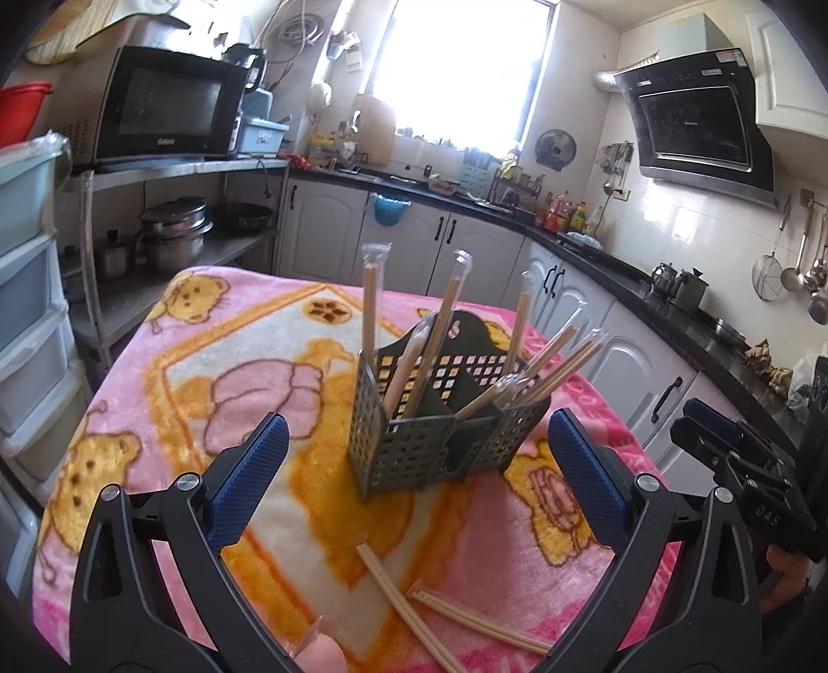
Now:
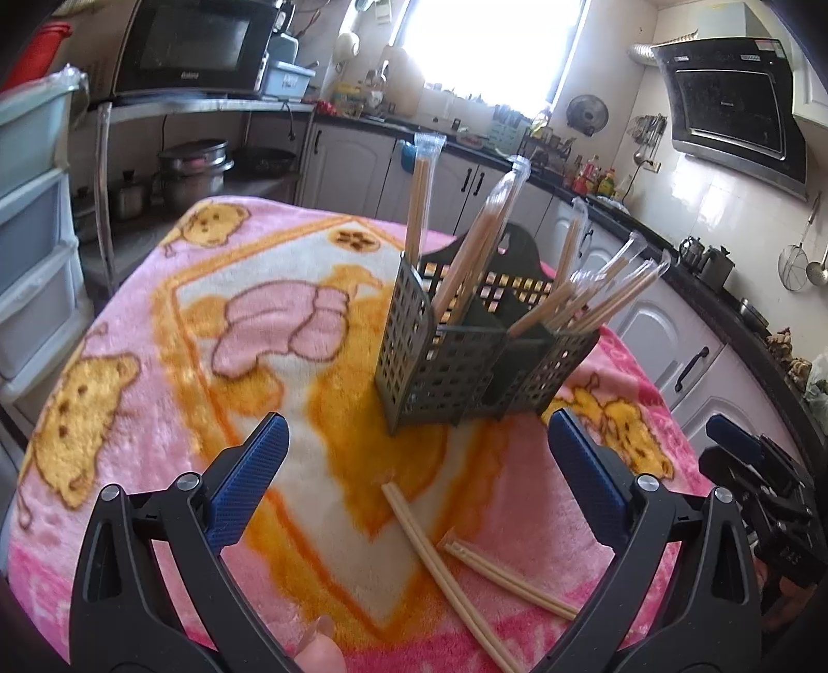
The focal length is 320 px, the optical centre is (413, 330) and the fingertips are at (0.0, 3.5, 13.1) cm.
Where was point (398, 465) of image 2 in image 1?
[370, 528]
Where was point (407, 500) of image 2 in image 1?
[378, 558]
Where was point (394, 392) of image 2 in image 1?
[362, 467]
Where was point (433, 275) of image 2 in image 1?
[390, 365]
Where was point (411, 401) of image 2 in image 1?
[377, 476]
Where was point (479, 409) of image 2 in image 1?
[442, 475]
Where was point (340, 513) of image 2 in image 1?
[323, 570]
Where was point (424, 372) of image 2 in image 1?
[384, 454]
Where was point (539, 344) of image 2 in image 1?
[489, 420]
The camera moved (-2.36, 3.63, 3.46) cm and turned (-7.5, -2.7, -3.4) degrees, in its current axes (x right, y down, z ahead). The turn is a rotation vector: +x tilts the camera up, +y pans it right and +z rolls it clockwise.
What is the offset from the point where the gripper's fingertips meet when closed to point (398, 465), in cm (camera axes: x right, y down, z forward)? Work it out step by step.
Same point in image 1: (370, 528)
Lens distortion: too large to triangulate
Depth by eye ≈ 22.4 cm
Right of the camera ≈ -1.1 cm
Down from the camera ≈ 10.1 cm
Offset = (right, down, depth) - fingertips = (-1.1, 10.1, 22.4) - (0.0, 3.5, 13.1) = (-1.1, 6.6, 9.3) cm
Is that point where the fingertips would close? no
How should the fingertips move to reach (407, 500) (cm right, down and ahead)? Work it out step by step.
Same point in image 1: (378, 558)
Lens distortion: too large to triangulate
Depth by eye ≈ 20.2 cm
Right of the camera ≈ -0.4 cm
Down from the camera ≈ 12.0 cm
Offset = (right, down, depth) - fingertips = (-0.4, 12.0, 20.2) - (0.0, 3.5, 13.1) = (-0.4, 8.5, 7.1) cm
Is that point where the fingertips would close? no
